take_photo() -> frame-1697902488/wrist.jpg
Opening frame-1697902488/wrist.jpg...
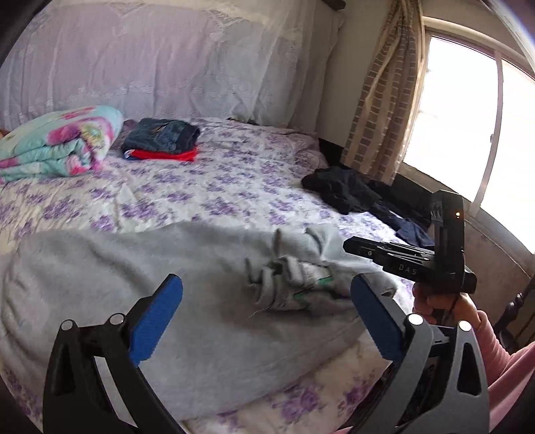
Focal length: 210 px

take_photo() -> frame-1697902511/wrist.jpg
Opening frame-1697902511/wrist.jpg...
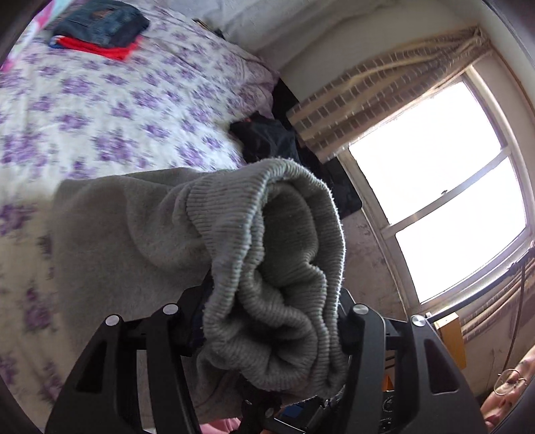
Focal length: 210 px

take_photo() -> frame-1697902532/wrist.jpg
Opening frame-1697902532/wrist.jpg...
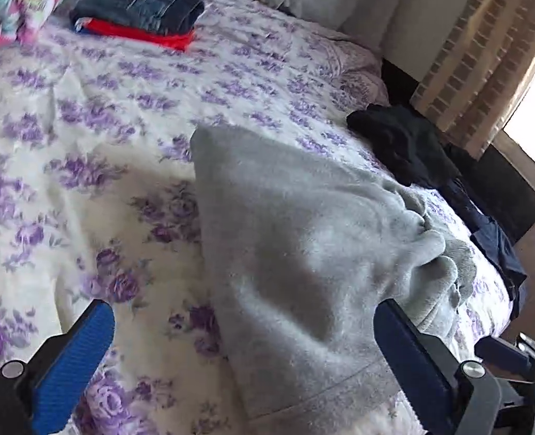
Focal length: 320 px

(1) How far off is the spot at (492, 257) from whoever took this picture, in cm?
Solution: 50.8 centimeters
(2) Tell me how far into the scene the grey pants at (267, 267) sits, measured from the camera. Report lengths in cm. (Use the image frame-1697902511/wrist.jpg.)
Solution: 8.1 centimeters
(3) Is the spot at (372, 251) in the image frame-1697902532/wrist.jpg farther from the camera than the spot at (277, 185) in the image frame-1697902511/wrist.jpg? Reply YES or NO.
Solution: YES
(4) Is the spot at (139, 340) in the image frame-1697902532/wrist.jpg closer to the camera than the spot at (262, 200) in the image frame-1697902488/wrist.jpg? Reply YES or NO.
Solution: YES
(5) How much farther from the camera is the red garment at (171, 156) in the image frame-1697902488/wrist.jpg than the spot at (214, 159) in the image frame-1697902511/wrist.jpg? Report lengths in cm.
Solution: 14.5 centimeters
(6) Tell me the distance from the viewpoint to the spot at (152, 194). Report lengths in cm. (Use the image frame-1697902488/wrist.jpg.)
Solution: 36.8 centimeters
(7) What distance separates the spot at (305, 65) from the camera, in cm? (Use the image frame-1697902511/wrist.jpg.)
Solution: 82.5 centimeters
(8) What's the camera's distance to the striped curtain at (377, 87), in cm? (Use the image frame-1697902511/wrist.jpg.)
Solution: 63.6 centimeters
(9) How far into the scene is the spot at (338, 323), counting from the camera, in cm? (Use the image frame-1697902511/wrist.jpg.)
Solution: 7.6 centimeters
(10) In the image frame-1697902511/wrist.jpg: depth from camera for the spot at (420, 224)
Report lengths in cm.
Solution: 83.2 centimeters
